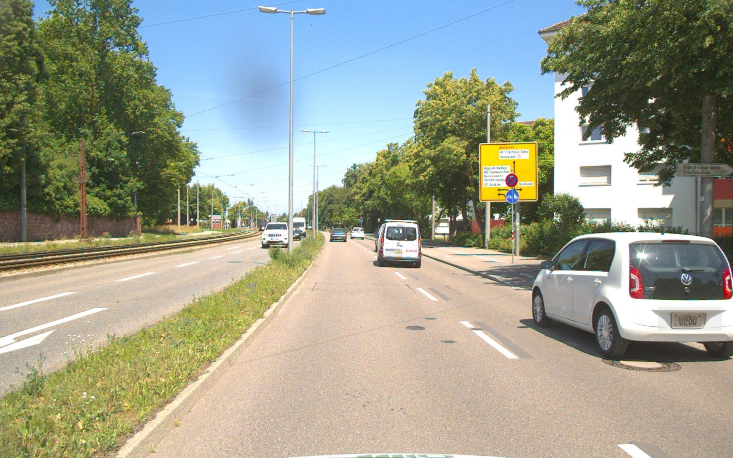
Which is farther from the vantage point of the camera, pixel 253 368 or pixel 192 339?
pixel 192 339

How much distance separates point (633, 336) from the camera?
6.92 m

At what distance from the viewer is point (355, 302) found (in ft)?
40.5

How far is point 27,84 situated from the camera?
41548 millimetres

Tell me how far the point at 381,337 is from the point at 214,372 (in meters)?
2.95

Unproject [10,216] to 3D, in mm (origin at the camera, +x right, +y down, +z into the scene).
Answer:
(-24983, -589, 42505)

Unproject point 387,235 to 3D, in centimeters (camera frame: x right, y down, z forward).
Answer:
(59, 39, 2430)

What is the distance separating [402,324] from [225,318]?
8.99ft

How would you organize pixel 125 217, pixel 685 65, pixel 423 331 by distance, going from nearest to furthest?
pixel 423 331 → pixel 685 65 → pixel 125 217

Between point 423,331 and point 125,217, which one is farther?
point 125,217

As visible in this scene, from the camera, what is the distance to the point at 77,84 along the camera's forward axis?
63.9 meters

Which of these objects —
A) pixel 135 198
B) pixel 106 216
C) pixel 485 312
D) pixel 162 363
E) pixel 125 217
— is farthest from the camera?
pixel 135 198

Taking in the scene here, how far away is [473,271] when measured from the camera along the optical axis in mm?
22671

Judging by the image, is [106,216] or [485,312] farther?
[106,216]

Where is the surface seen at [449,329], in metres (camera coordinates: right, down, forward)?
(1.15, 1.48, 9.16)

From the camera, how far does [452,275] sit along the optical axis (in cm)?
2070

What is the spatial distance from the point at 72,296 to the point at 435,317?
7.84 meters

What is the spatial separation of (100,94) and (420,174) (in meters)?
37.9

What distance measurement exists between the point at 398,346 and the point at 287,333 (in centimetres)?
176

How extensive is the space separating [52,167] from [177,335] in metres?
47.6

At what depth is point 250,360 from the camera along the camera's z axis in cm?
679

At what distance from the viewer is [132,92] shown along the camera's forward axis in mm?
64140

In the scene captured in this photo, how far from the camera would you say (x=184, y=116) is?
7588 centimetres
